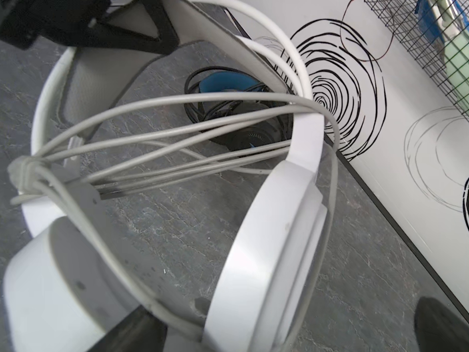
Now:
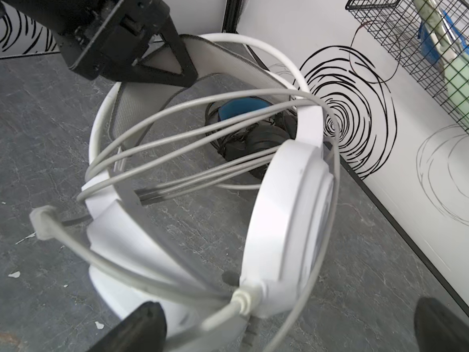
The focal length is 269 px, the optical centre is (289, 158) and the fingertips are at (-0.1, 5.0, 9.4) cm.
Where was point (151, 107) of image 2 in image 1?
[114, 83]
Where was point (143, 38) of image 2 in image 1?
out of view
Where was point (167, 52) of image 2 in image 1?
[140, 10]
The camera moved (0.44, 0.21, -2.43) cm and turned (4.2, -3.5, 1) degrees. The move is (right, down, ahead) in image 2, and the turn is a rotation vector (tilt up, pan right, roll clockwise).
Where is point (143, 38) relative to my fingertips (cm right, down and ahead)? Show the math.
In image 1: out of view, so can't triangulate
Estimated depth ~ 17.4 cm
Right of the camera ~ -9.4 cm
Down from the camera ~ -7.3 cm
Offset = (right, down, depth) - fingertips = (-9.4, -7.3, 17.4) - (-0.1, 5.0, 9.4) = (-9.3, -12.3, 8.0) cm
Between the fingers? no
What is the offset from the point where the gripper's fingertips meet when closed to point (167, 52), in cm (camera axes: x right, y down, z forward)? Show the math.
In image 1: (140, 10)
Lens distortion: small, but non-square pixels can throw off triangulation
Estimated depth ~ 23.0 cm
Right of the camera ~ -10.4 cm
Down from the camera ~ -8.5 cm
Offset = (right, down, depth) - fingertips = (-10.4, -8.5, 23.0) - (-0.1, 5.0, 9.4) = (-10.3, -13.5, 13.6) cm
Between the fingers? no
